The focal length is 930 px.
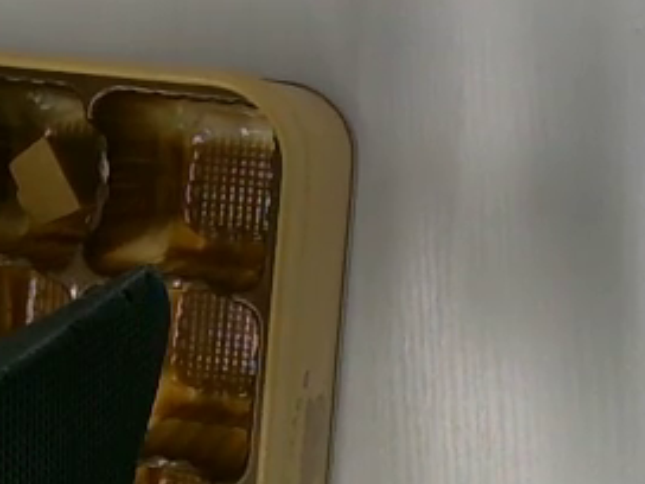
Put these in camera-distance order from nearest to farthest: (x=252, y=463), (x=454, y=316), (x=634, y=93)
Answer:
(x=252, y=463)
(x=634, y=93)
(x=454, y=316)

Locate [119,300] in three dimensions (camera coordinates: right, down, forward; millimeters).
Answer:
(-28, 8, 136)

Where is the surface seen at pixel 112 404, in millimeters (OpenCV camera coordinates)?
(-28, 22, 134)

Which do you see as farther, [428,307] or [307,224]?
[428,307]

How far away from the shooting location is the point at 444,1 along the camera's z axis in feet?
0.780

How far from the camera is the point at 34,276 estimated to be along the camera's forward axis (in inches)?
8.93

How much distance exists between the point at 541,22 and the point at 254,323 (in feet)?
0.345

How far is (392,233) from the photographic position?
0.818 feet

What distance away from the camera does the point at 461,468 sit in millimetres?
252

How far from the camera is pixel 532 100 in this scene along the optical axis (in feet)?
0.770

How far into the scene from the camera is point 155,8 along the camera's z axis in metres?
0.259

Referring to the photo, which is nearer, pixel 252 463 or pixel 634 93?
pixel 252 463

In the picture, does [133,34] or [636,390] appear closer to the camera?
[636,390]

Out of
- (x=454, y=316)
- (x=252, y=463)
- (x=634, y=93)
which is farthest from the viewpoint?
(x=454, y=316)

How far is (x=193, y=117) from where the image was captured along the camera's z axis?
0.787ft

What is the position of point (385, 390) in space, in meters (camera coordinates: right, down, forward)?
(0.018, 0.040, 0.255)

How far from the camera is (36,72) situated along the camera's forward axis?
209mm

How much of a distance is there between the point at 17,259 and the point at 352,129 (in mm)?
87

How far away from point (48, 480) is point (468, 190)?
0.495ft

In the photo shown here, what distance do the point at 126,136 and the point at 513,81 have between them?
9.7 centimetres

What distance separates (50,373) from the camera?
0.115 m

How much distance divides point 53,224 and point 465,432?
119 millimetres

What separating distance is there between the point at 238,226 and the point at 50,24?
8.0cm
